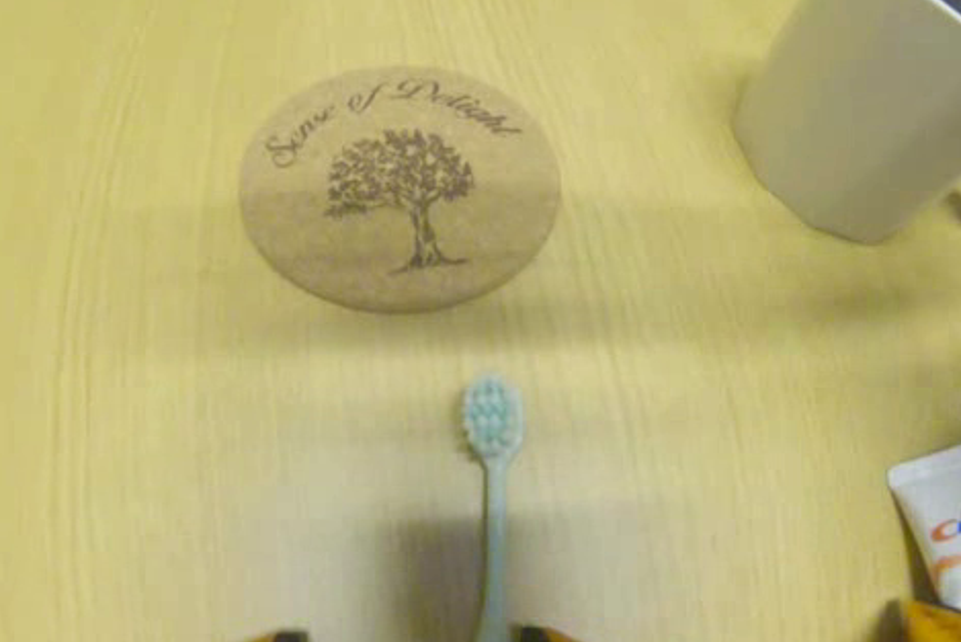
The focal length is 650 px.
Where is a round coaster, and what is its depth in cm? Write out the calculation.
Position in the image: (402, 179)
Edges: (242, 189), (560, 189)
Size in pixels = 560 - 242 = 318 px
Actual size ≈ 9.2 cm
Distance = focal length · actual size / size in pixels = 650 · 9.2 / 318 = 18.8 cm
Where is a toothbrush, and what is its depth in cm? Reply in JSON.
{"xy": [494, 409], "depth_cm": 15.7}
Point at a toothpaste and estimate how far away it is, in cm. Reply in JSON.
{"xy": [941, 511], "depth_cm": 14.0}
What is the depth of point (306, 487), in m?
0.15
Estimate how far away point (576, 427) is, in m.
0.16
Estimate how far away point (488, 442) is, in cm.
15.5
